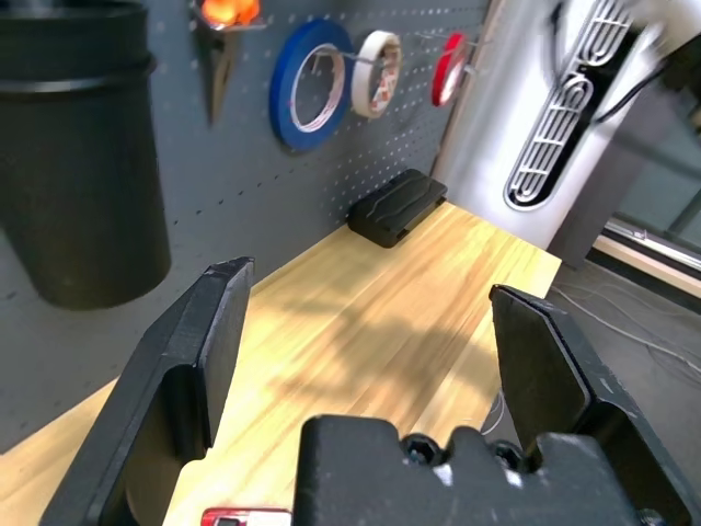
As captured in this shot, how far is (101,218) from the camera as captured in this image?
0.17 m

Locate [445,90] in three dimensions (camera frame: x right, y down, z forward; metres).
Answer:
(0.127, -0.227, 0.546)

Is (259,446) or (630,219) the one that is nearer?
(259,446)

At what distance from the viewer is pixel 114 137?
6.33 inches

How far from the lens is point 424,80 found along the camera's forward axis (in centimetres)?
62.4

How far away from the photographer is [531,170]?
103.6 centimetres

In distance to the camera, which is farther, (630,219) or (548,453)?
(630,219)

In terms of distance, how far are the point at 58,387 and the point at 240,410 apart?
0.14 meters

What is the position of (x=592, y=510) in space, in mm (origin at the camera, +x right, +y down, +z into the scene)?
(32, 32, 55)

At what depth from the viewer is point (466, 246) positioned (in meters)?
0.63

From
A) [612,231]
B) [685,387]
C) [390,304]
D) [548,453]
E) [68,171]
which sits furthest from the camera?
[612,231]

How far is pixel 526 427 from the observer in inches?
3.77

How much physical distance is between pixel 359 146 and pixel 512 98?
57.9cm

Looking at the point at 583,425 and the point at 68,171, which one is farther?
the point at 68,171

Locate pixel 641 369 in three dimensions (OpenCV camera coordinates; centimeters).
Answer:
(92.8, 32.1, 132.6)

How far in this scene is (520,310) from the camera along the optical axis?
0.338 feet

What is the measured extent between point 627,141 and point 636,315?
644mm

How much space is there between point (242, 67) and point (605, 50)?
0.81 metres

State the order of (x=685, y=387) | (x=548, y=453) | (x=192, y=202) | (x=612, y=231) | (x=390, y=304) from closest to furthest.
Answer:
1. (x=548, y=453)
2. (x=192, y=202)
3. (x=390, y=304)
4. (x=685, y=387)
5. (x=612, y=231)

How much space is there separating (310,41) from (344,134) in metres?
0.14

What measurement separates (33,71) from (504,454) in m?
0.17

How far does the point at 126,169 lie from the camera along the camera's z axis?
0.17 metres

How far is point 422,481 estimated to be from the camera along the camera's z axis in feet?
0.18
